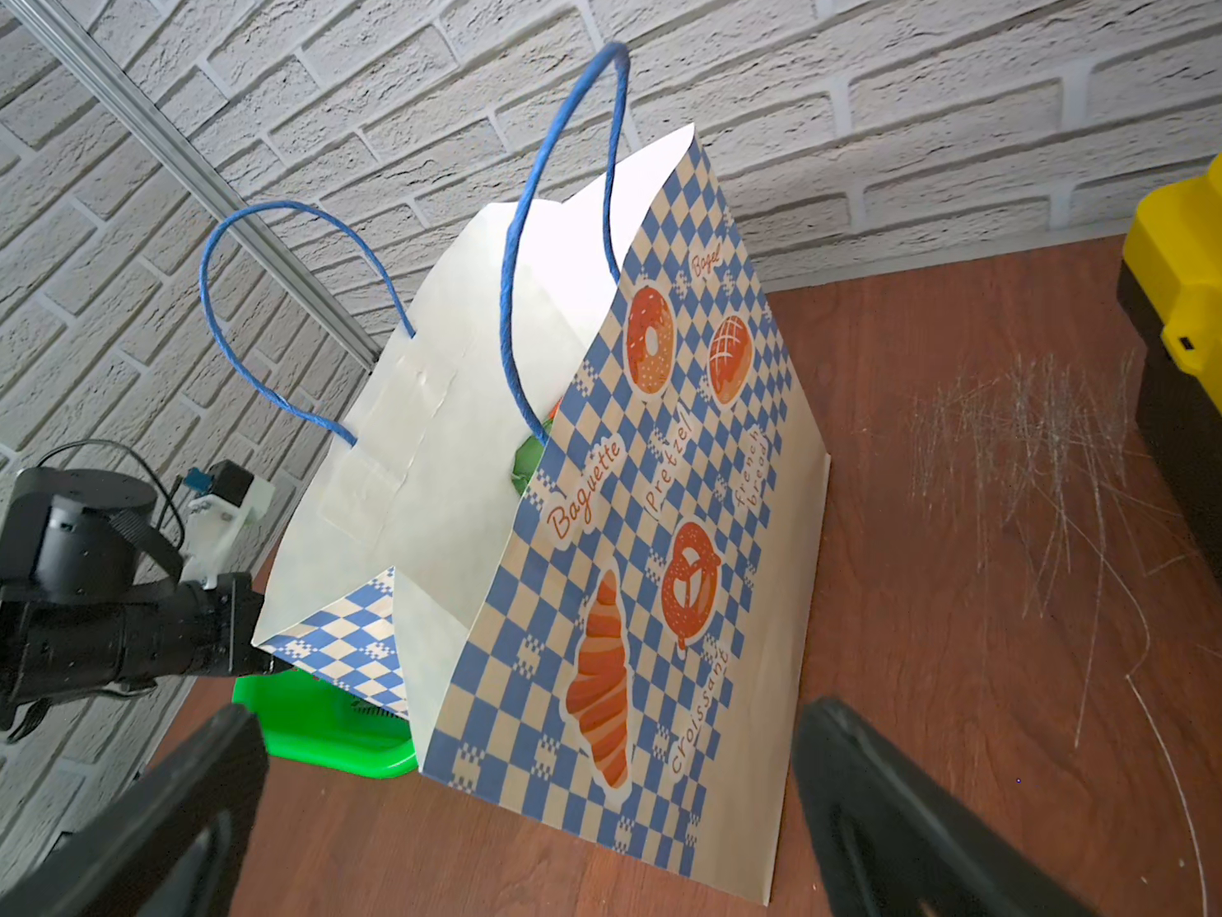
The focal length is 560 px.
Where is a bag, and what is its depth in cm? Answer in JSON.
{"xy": [573, 618], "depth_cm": 20.0}
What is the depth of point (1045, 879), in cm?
6.3
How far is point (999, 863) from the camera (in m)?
0.065
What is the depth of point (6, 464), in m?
0.634
